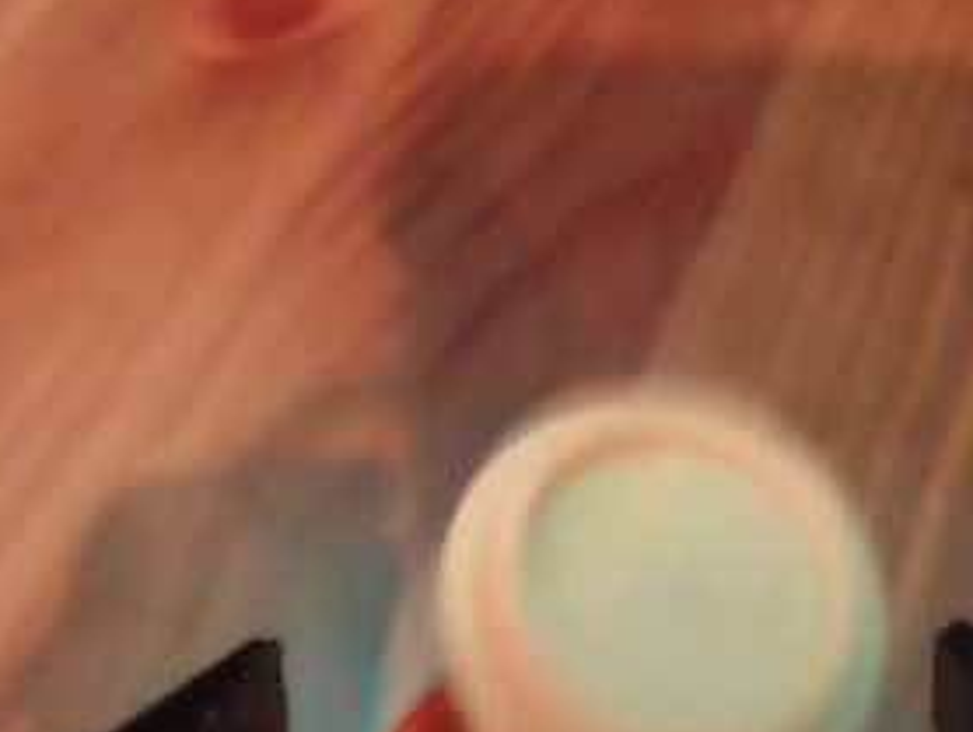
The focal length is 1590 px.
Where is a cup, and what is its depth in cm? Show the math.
Location: (656, 579)
Edge pixels: (445, 669), (877, 565)
Span in the image = √((877 - 445)² + (669 - 565)²) = 444 px
Actual span ≈ 3.6 cm
Distance from the camera = focal length × actual span / span in the image = 1590 × 3.6 / 444 = 12.9 cm
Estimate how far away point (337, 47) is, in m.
0.206
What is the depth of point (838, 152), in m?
0.208
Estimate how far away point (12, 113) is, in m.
0.192
